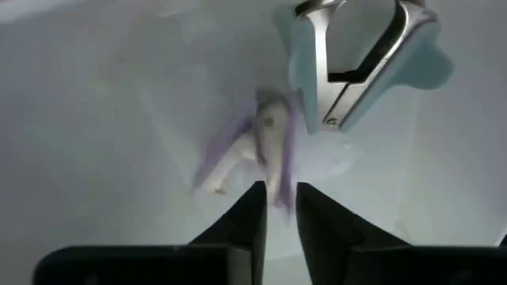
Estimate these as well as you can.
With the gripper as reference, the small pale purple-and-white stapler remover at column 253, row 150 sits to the left.
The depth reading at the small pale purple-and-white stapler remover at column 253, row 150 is 0.131 metres.
